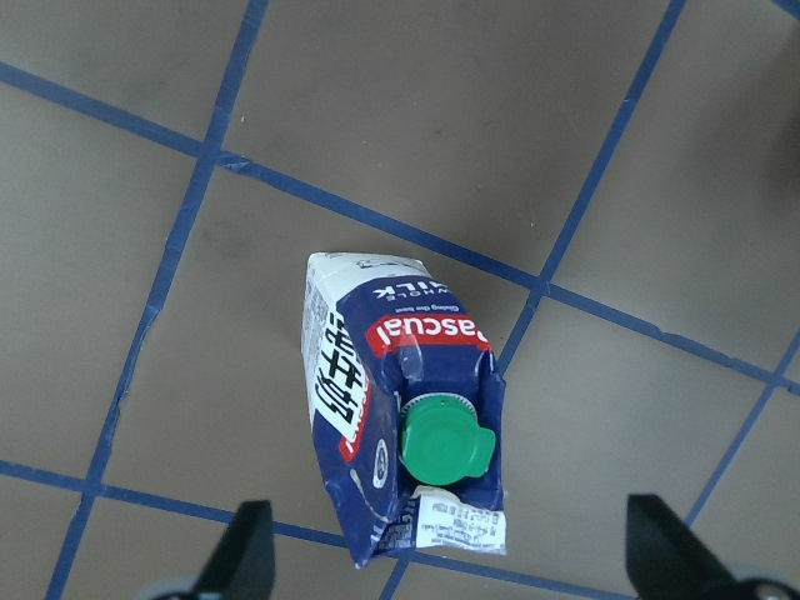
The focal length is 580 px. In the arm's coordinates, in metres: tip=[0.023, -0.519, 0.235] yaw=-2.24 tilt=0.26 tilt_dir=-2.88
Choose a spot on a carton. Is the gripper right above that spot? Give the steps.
Carton: pixel (408, 420)
Spot straight below the gripper: (406, 427)
Error right in the image ~ 0.002 m
Error up in the image ~ 0.001 m
Image right, in the arm's axes = (cos(yaw), sin(yaw)) = (cos(-2.24), sin(-2.24)) = (-0.620, -0.784)
Image up, in the arm's axes = (-sin(yaw), cos(yaw)) = (0.784, -0.620)
Move = error right * image right + error up * image up = 0.002 * (-0.620, -0.784) + 0.001 * (0.784, -0.620) = (0.000, -0.002) m
New position = tip + move = (0.023, -0.519) + (0.000, -0.002) = (0.023, -0.521) m
Distance to move = sqrt(0.000**2 + (-0.002)**2) = 0.002 m
Lined up (within 0.02 m)? 0.002 < 0.02, so yes
